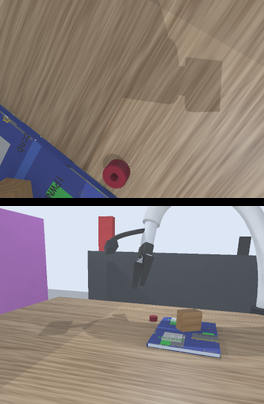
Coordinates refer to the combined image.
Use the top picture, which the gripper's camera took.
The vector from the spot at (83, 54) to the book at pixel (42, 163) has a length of 12.2 cm.
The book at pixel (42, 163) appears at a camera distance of 23.6 cm.
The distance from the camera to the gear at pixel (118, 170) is 20.7 cm.
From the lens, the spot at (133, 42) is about 19.5 cm away.
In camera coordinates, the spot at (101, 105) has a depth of 21.5 cm.
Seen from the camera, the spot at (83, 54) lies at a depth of 21.0 cm.
